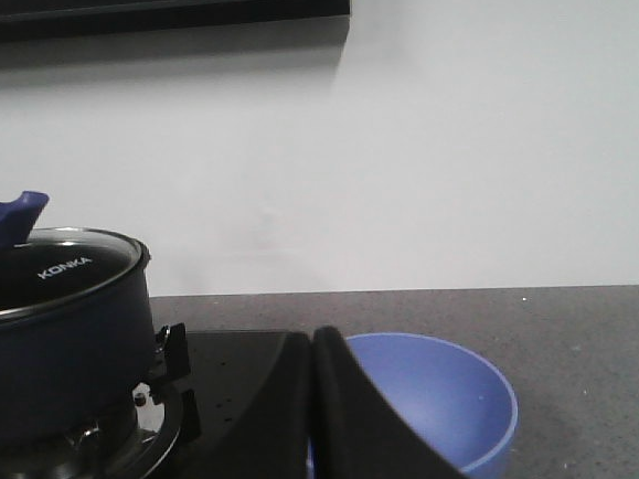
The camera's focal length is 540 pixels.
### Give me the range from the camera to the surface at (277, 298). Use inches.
25.8in

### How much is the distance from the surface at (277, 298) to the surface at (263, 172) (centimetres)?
15.3cm

